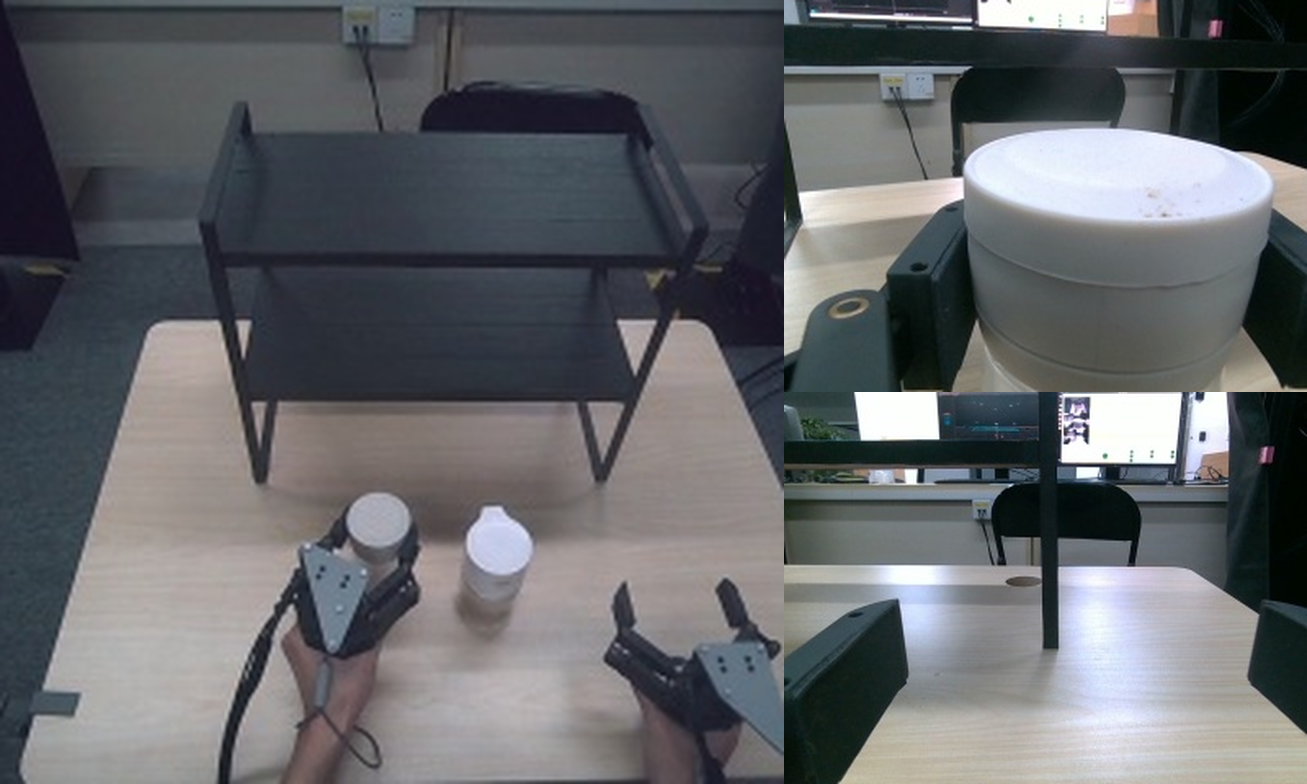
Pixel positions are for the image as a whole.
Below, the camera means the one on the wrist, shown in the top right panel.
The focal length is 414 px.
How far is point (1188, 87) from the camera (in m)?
1.484
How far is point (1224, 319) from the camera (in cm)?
7.1
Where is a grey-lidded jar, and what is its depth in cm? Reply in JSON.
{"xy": [1116, 247], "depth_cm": 6.0}
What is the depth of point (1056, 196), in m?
0.066
